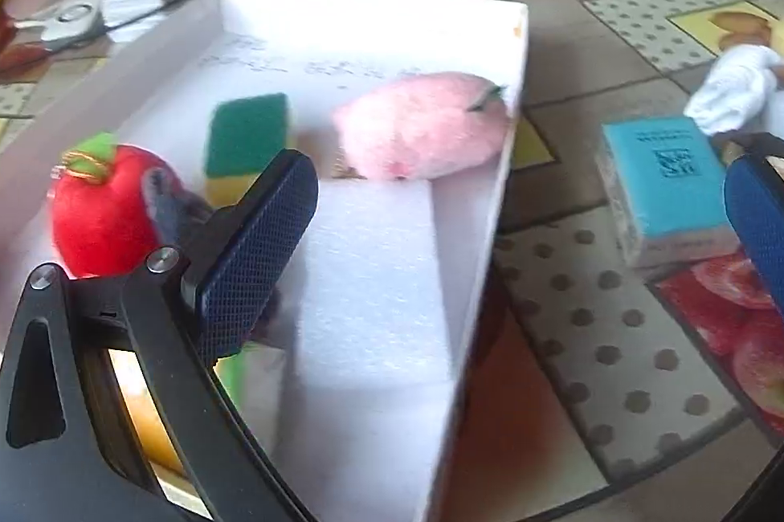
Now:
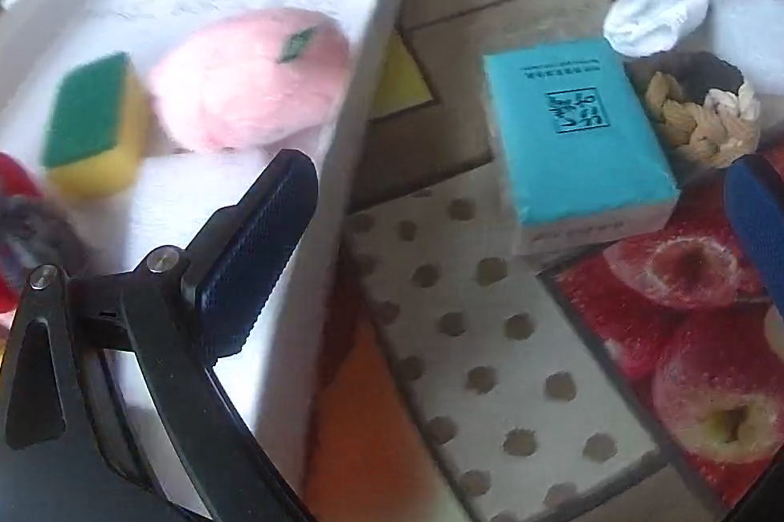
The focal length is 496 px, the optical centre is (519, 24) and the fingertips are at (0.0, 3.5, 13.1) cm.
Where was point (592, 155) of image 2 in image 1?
[690, 193]
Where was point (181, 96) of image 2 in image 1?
[370, 132]
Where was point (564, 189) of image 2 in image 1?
[672, 214]
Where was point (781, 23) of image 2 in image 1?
out of view
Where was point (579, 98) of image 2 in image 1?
[677, 155]
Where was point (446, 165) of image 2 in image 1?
[570, 205]
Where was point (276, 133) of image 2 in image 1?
[447, 168]
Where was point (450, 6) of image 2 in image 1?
[558, 92]
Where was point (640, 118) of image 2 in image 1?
[720, 172]
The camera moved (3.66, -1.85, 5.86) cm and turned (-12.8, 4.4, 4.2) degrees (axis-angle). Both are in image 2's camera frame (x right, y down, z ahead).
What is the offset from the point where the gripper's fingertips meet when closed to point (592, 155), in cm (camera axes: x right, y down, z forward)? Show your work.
Match in image 1: (690, 193)
Lens distortion: too large to triangulate
Estimated depth ≈ 14.5 cm
Right of the camera ≈ 2.2 cm
Down from the camera ≈ 4.0 cm
From the fingertips = (right, down, depth) − fingertips = (2.2, 4.0, 14.5) − (0.0, 3.5, 13.1) = (2.2, 0.5, 1.4) cm
Is that point where the fingertips would close? maybe
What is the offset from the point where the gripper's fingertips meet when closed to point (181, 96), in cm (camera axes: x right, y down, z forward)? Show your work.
Match in image 1: (370, 132)
Lens distortion: too large to triangulate
Estimated depth ≈ 12.7 cm
Right of the camera ≈ -10.5 cm
Down from the camera ≈ 2.3 cm
From the fingertips = (right, down, depth) − fingertips = (-10.5, 2.3, 12.7) − (0.0, 3.5, 13.1) = (-10.5, -1.2, -0.4) cm
Is that point where the fingertips would close? no
